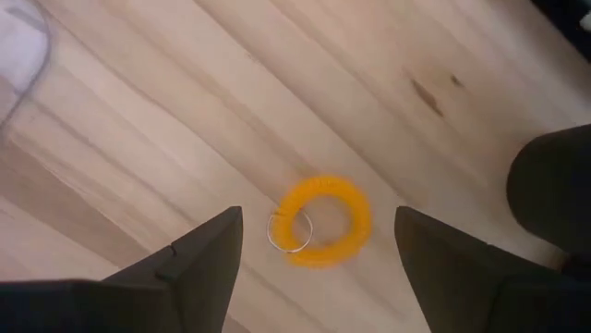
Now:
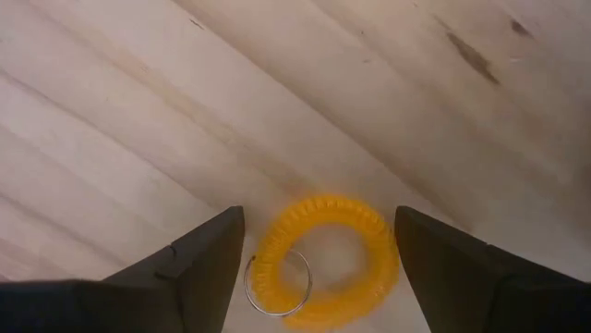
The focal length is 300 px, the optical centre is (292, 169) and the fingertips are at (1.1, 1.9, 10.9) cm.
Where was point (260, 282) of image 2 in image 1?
[277, 228]
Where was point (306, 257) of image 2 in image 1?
[308, 216]
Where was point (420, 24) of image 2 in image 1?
[393, 71]
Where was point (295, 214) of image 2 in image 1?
[303, 186]
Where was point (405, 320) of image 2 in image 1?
[373, 267]
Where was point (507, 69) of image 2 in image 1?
[449, 107]
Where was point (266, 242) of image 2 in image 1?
[281, 202]
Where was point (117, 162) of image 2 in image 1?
[186, 141]
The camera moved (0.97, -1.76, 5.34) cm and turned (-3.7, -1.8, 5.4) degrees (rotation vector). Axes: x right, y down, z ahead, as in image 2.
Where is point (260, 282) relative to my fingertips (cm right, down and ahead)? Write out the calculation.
In image 1: (277, 228)
Lens distortion: small
With the camera's turn undone = (277, 228) rotated by (3.7, 1.8, -5.4) degrees = (291, 209)
Disparity in y = 209 - 282 = -73 px
Pixels from centre = 209 - 169 = 40 px
Depth = (focal length · move down - pixels from centre · move ahead) / disparity = (300 · (-1.76) - 40 · 5.34) / (-73) = (-528 - 213.6) / (-73) = -741.6 / (-73) = 10.2 cm
Right of the camera = (x - centre x) · depth / focal length = (260 - 292) · 10.2 / 300 = -1.1 cm
Down from the camera = (y - centre y) · depth / focal length = (282 - 169) · 10.2 / 300 = 3.8 cm
From the fingertips = (right, down, depth) - fingertips = (-1.1, 3.8, 10.2) - (1.1, 1.9, 10.9) = (-2.2, 1.9, -0.7) cm
Is that point where the fingertips would close? maybe
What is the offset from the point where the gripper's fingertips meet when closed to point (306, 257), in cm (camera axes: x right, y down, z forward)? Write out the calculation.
In image 1: (308, 216)
Lens distortion: small
With the camera's turn undone = (308, 216) rotated by (3.7, 1.8, -5.4) degrees = (321, 194)
Disparity in y = 194 - 257 = -63 px
Pixels from centre = 194 - 169 = 25 px
Depth = (focal length · move down - pixels from centre · move ahead) / disparity = (300 · (-1.76) - 25 · 5.34) / (-63) = (-528 - 133.5) / (-63) = -661.5 / (-63) = 10.5 cm
Right of the camera = (x - centre x) · depth / focal length = (306 - 292) · 10.5 / 300 = 0.5 cm
Down from the camera = (y - centre y) · depth / focal length = (257 - 169) · 10.5 / 300 = 3.1 cm
From the fingertips = (right, down, depth) - fingertips = (0.5, 3.1, 10.5) - (1.1, 1.9, 10.9) = (-0.6, 1.2, -0.4) cm
Is that point where the fingertips would close? maybe
